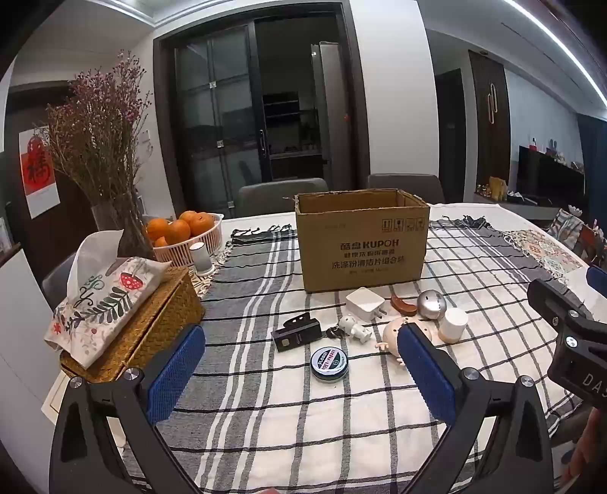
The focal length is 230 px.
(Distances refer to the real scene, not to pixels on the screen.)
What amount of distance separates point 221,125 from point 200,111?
22.8 cm

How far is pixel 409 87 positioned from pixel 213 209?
1.85 m

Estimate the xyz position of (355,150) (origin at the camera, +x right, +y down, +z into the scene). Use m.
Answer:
(0.415, -0.815, 1.595)

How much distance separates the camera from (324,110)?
156.2 centimetres

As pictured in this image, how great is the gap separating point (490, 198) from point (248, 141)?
273.9 cm

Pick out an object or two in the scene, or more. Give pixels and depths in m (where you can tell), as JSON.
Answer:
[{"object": "beige round toy", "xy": [393, 336]}, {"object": "white plug adapter", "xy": [364, 303], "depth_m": 0.357}, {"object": "white cylinder", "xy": [452, 324], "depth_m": 0.266}, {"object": "woven tissue box", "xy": [125, 323], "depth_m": 0.237}, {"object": "green round tin", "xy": [328, 364], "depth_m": 0.270}, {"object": "open cardboard box", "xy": [362, 243], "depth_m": 0.378}]

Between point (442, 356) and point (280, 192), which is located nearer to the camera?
point (442, 356)

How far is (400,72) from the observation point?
1174 mm

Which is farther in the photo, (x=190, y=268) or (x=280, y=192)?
(x=280, y=192)

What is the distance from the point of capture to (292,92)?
2524mm

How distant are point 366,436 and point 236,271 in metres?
0.43

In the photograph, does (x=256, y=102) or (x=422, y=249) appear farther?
(x=256, y=102)

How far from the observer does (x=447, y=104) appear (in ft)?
7.72

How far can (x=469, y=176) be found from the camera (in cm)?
236.8

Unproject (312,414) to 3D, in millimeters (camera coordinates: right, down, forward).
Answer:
(14, 181, 226)

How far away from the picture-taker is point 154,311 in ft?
0.89

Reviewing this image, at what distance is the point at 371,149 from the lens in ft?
4.89

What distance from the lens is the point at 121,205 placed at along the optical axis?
0.38 meters
